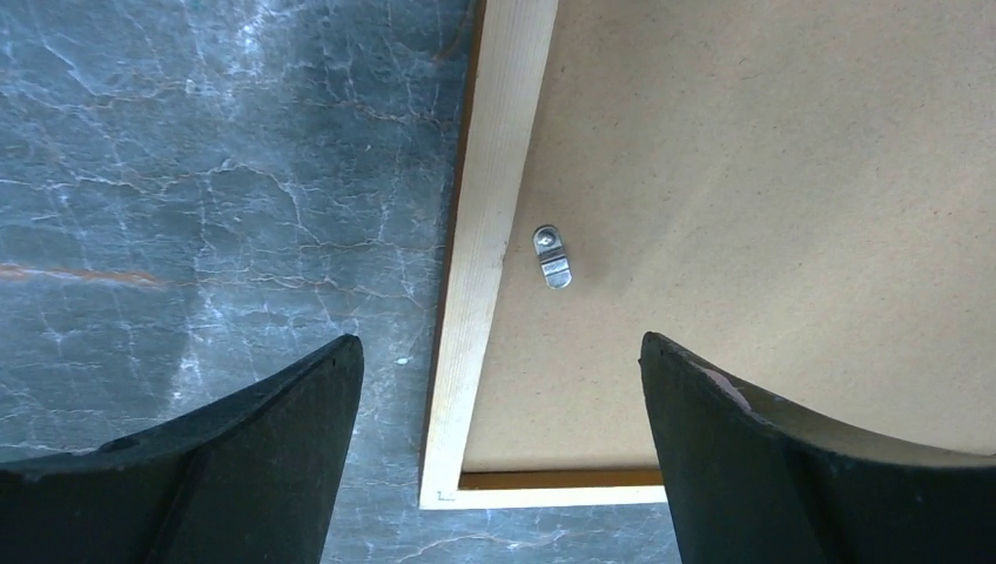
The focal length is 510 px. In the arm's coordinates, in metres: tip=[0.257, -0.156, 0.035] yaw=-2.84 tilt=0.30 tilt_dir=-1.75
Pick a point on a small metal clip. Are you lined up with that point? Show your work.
Small metal clip: pixel (547, 241)
Going straight down, the gripper lands at: (496, 330)
Error right in the picture ≈ 0.019 m
Error up in the picture ≈ 0.021 m
Picture right, in the arm's axes = (cos(yaw), sin(yaw)) = (cos(-2.84), sin(-2.84)) = (-0.955, -0.297)
Picture up, in the arm's axes = (-sin(yaw), cos(yaw)) = (0.297, -0.955)
Move = error right × picture right + error up × picture up = 0.019 × (-0.955, -0.297) + 0.021 × (0.297, -0.955) = (-0.012, -0.026) m
Target = tip + move = (0.257, -0.156) + (-0.012, -0.026) = (0.245, -0.182) m
Length of the move = √((-0.012)² + (-0.026)²) = 0.029 m
Lined up (within 0.02 m)? 0.029 ≥ 0.02, so no
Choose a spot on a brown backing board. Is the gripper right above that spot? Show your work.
Brown backing board: pixel (759, 176)
Going straight down, the gripper lands at: (496, 330)
Error right in the picture ≈ 0.085 m
Error up in the picture ≈ 0.038 m
Picture right, in the arm's axes = (cos(yaw), sin(yaw)) = (cos(-2.84), sin(-2.84)) = (-0.955, -0.297)
Picture up, in the arm's axes = (-sin(yaw), cos(yaw)) = (0.297, -0.955)
Move = error right × picture right + error up × picture up = 0.085 × (-0.955, -0.297) + 0.038 × (0.297, -0.955) = (-0.070, -0.062) m
Target = tip + move = (0.257, -0.156) + (-0.070, -0.062) = (0.187, -0.218) m
Length of the move = √((-0.070)² + (-0.062)²) = 0.094 m
Lined up (within 0.02 m)? 0.094 ≥ 0.02, so no
